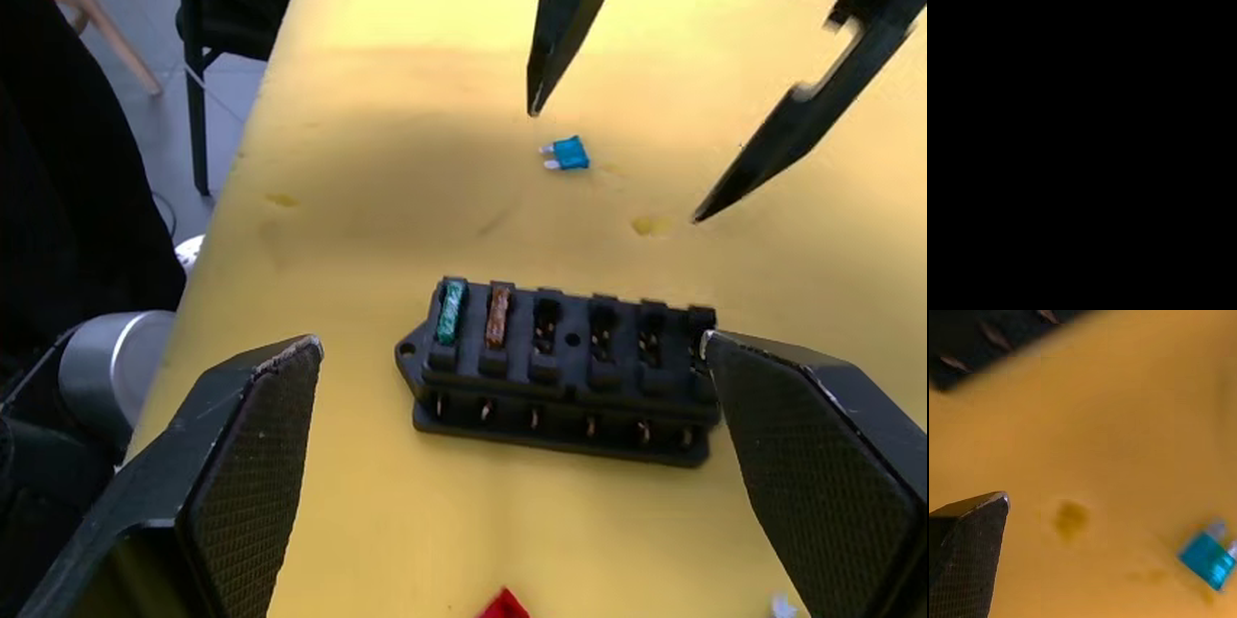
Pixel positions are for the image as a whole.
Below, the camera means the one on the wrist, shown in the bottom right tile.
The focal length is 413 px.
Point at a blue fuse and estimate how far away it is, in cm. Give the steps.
Pixel: (1209, 555)
Edge pixels: (1195, 535), (1234, 569)
Span in pixels = √((1234 - 1195)² + (569 - 535)²) = 52 px
Actual span ≈ 1.8 cm
Distance from the camera = focal length · actual span / span in pixels = 413 · 1.8 / 52 = 14.3 cm
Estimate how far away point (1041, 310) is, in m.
0.118
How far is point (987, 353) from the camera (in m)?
0.117
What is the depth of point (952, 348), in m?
0.114
